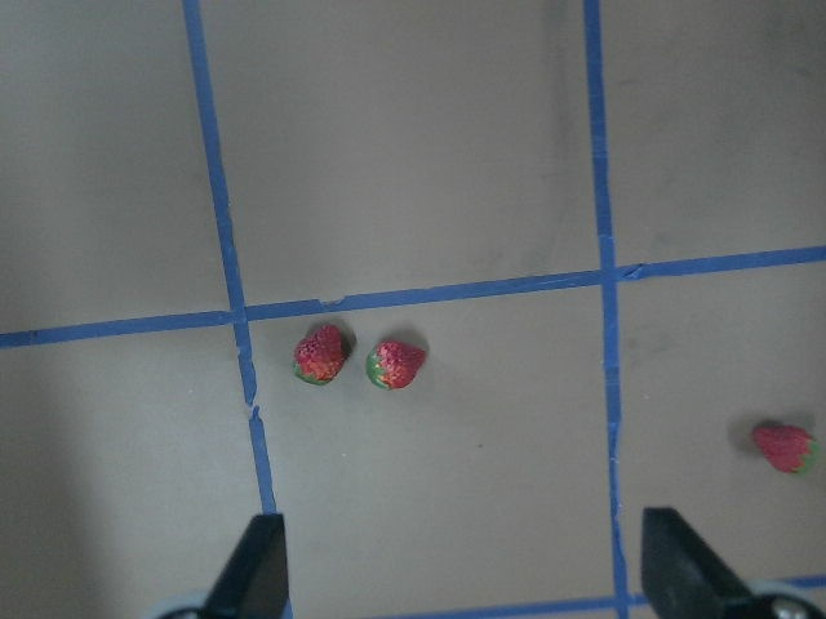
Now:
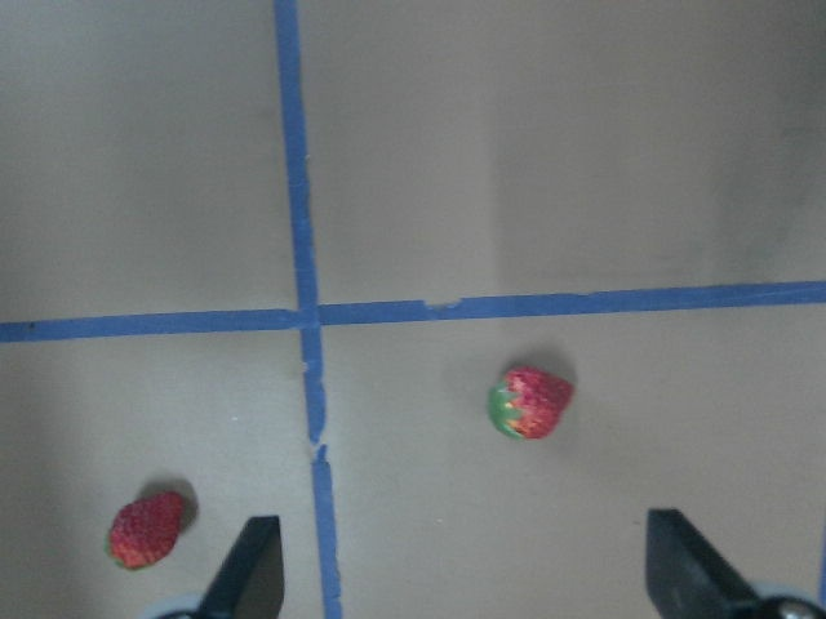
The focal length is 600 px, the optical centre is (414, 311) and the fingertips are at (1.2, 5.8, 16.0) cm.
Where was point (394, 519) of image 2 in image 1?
[311, 456]
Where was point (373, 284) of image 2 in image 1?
[282, 290]
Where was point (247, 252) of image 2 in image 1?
[191, 272]
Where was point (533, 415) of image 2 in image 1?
[394, 371]
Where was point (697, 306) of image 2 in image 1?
[502, 293]
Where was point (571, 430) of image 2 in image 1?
[428, 383]
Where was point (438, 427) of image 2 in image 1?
[335, 387]
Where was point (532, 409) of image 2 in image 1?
[392, 367]
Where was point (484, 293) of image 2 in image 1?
[359, 292]
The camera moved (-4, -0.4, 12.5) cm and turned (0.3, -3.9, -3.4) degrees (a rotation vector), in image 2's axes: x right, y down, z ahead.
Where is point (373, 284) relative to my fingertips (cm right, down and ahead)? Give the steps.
Match in image 1: (282, 290)
Lens distortion: small
Without the rotation = (282, 290) rotated by (-0.3, 3.9, 3.4) degrees = (326, 287)
Disparity in x = 326 - 373 = -47 px
Pixels from centre = 326 - 414 = -88 px
Depth = (focal length * move right - pixels from centre * move ahead) / disparity = (600 * (-4) - (-88) * 12.5) / (-47) = (-2400 - (-1100)) / (-47) = -1300 / (-47) = 27.7 cm
Right of the camera = (x - centre x) * depth / focal length = (373 - 414) * 27.7 / 600 = -1.9 cm
Down from the camera = (y - centre y) * depth / focal length = (284 - 311) * 27.7 / 600 = -1.2 cm
From the fingertips = (right, down, depth) - fingertips = (-1.9, -1.2, 27.7) - (1.2, 5.8, 16.0) = (-3.1, -7.0, 11.7) cm
Is that point where the fingertips would close? no
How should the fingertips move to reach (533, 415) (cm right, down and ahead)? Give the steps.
Match in image 1: (394, 371)
Lens distortion: small
Without the rotation = (394, 371) rotated by (-0.3, 3.9, 3.4) degrees = (431, 374)
Disparity in x = 431 - 533 = -102 px
Pixels from centre = 431 - 414 = 17 px
Depth = (focal length * move right - pixels from centre * move ahead) / disparity = (600 * (-4) - 17 * 12.5) / (-102) = (-2400 - 212.5) / (-102) = -2612.5 / (-102) = 25.6 cm
Right of the camera = (x - centre x) * depth / focal length = (533 - 414) * 25.6 / 600 = 5.1 cm
Down from the camera = (y - centre y) * depth / focal length = (415 - 311) * 25.6 / 600 = 4.4 cm
From the fingertips = (right, down, depth) - fingertips = (5.1, 4.4, 25.6) - (1.2, 5.8, 16.0) = (3.9, -1.4, 9.6) cm
Is that point where the fingertips would close? no
